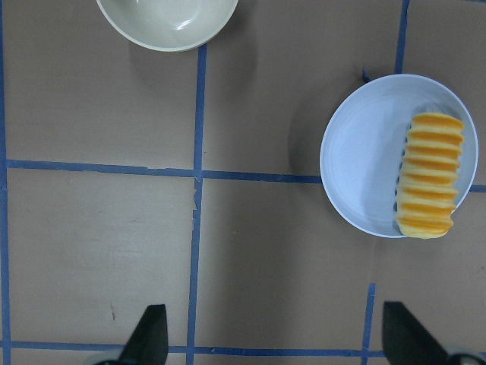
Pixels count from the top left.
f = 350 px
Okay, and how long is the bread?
14.9 cm, roughly.

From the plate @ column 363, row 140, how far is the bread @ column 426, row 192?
9.7 cm

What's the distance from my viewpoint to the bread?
Close to 41.0 cm.

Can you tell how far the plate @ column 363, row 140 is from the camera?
That's 44.7 cm.

